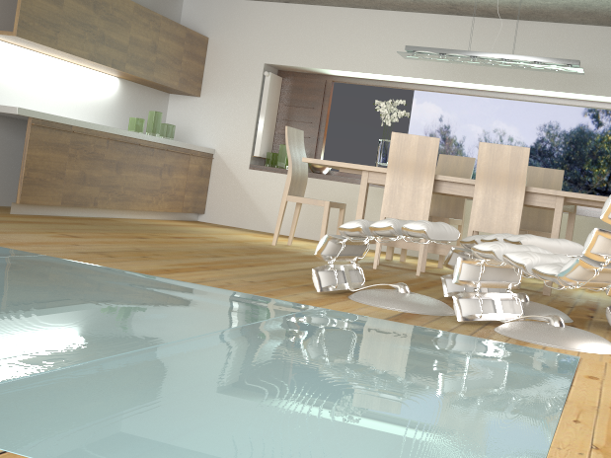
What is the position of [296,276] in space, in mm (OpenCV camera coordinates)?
(-50, 274, 5043)

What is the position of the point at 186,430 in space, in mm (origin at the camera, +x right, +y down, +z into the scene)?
(-232, 393, 1733)

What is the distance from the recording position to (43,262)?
13.3ft

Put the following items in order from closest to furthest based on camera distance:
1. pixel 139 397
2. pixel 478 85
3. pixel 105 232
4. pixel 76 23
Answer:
pixel 139 397, pixel 105 232, pixel 76 23, pixel 478 85

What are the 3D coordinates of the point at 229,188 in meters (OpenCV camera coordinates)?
(-0.82, -0.44, 9.46)

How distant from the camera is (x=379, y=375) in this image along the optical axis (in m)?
2.54

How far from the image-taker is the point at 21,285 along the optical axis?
3.27m

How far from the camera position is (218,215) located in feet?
31.2

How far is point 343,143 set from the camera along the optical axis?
948cm

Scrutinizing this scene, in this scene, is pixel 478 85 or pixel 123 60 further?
pixel 478 85

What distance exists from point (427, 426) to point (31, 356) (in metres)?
0.97

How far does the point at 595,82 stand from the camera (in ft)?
26.8

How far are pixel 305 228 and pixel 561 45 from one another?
10.3 feet

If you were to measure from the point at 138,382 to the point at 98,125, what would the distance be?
5661 mm

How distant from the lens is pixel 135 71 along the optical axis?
8.32 m

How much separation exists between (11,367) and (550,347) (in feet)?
7.58

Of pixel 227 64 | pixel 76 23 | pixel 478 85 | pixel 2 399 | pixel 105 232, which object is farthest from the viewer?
pixel 227 64

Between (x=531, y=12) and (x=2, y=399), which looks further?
(x=531, y=12)

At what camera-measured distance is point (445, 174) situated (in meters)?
8.02

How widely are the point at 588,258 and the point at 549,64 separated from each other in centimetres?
366

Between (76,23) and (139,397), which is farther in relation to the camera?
(76,23)

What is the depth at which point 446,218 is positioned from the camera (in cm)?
753

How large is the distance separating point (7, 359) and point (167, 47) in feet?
23.1
